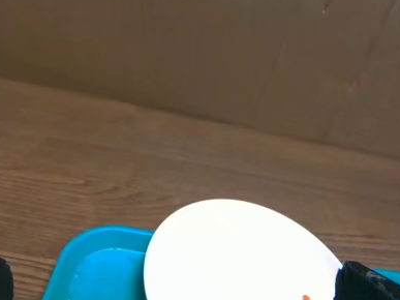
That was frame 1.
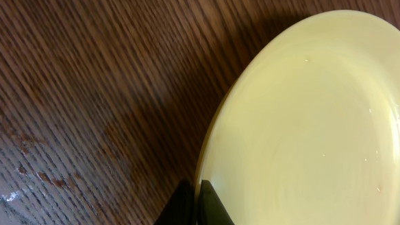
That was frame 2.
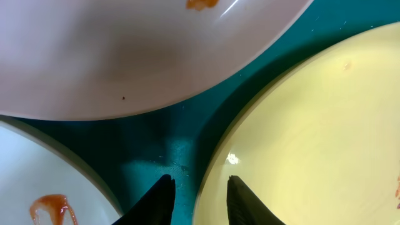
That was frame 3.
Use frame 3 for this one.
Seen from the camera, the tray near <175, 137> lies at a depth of 10.2 cm.
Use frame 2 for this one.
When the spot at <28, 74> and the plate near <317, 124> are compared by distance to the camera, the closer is the spot at <28, 74>.
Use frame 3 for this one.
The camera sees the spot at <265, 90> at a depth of 9.1 cm.
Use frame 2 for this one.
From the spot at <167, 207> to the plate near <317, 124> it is 9.7 cm.
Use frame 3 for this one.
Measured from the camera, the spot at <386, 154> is 11.4 cm away.
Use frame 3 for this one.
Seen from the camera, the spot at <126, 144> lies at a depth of 10.0 cm.
